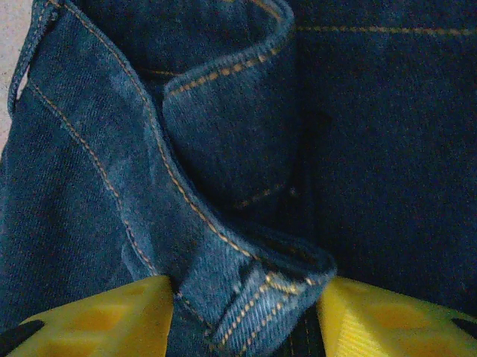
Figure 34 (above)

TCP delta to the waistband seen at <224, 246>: 6 mm to the left, then 23 mm up, then 6 mm back
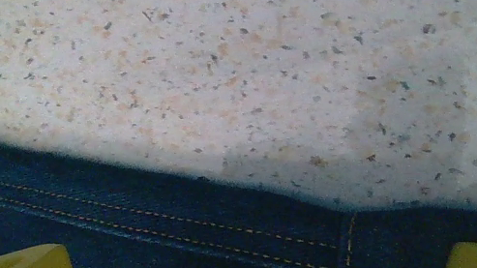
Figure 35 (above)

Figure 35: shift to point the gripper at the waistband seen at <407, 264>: 39 mm to the right, then 6 mm down
